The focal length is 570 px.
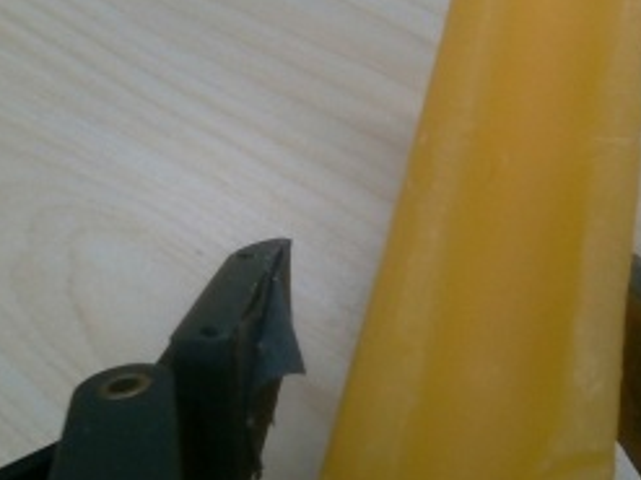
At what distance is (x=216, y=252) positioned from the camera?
0.146 m

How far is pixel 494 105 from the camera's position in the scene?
0.093 metres

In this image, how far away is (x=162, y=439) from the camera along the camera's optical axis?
2.29 inches

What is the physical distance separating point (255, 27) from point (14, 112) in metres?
0.073

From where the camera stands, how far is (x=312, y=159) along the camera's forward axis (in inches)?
6.08

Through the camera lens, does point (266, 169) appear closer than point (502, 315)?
No

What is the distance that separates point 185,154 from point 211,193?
0.047 ft

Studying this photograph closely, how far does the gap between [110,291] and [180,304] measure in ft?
0.059

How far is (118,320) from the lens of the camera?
0.142 meters

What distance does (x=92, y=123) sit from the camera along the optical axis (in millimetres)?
164

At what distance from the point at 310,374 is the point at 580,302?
76 millimetres

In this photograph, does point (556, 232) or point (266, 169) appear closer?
point (556, 232)

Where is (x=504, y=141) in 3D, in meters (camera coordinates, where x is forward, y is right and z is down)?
(0.090, 0.030, -0.016)

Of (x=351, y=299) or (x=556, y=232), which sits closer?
(x=556, y=232)

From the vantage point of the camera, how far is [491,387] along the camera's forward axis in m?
0.077

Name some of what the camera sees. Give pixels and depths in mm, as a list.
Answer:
- block [515,255]: 83 mm

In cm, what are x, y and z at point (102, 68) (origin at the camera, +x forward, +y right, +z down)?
(17.1, -6.3, -5.0)

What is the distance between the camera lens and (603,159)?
8.8 centimetres
